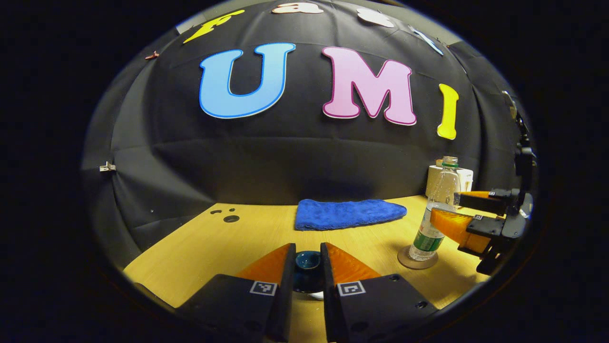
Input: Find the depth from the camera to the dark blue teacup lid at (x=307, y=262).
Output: I'd estimate 116 mm.
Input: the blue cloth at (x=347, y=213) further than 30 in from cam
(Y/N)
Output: N
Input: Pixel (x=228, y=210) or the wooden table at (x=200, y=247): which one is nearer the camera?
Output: Should be the wooden table at (x=200, y=247).
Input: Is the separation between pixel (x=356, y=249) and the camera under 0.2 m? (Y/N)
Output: N
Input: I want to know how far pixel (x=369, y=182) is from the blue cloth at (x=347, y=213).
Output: 157 mm
